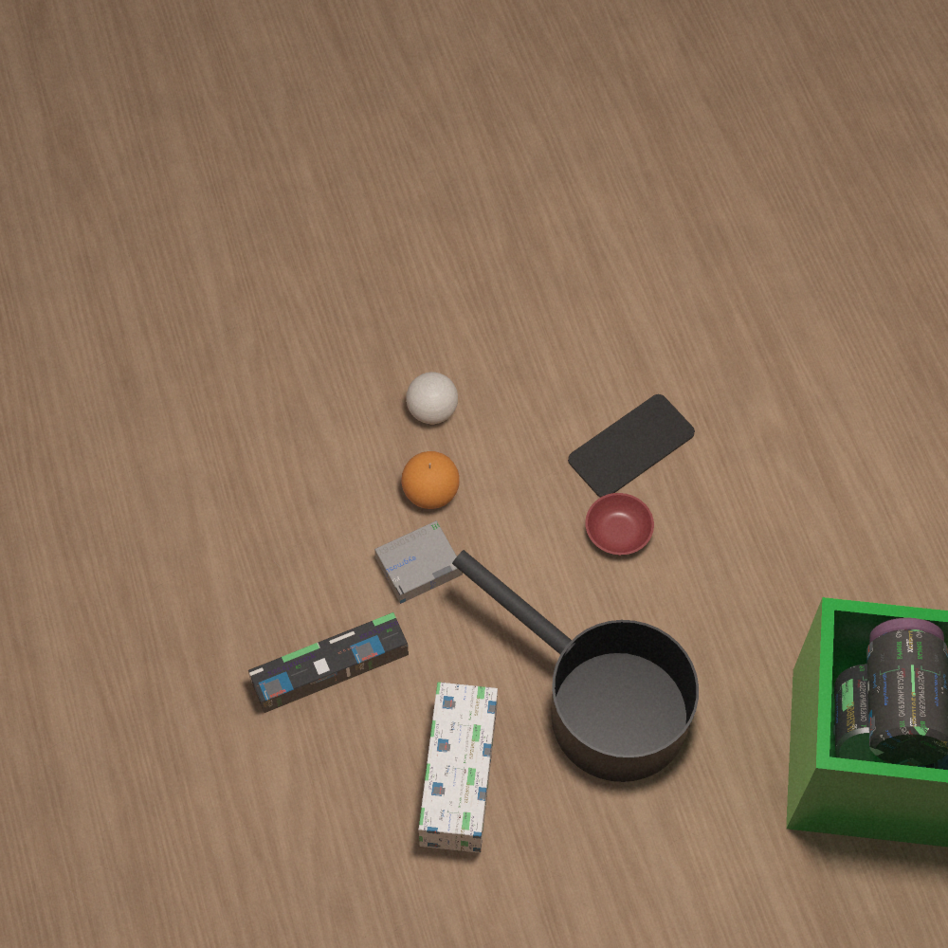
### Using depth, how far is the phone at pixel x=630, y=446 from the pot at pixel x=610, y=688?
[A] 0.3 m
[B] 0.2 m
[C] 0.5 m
[A]

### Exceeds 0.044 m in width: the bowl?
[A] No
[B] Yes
[B]

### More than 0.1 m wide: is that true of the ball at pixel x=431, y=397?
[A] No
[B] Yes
[A]

